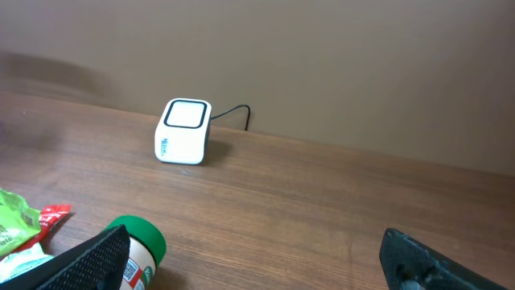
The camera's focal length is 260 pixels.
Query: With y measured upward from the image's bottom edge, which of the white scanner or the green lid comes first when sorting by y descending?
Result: The white scanner
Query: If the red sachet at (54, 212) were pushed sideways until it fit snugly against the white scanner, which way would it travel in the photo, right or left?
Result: Right
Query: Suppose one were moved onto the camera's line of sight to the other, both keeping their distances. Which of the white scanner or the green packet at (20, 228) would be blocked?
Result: The white scanner
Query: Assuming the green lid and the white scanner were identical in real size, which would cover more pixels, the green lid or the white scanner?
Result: The green lid
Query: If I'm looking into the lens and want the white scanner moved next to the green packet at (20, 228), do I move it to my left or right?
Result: Right
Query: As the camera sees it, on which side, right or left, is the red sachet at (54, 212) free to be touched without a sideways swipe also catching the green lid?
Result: Left
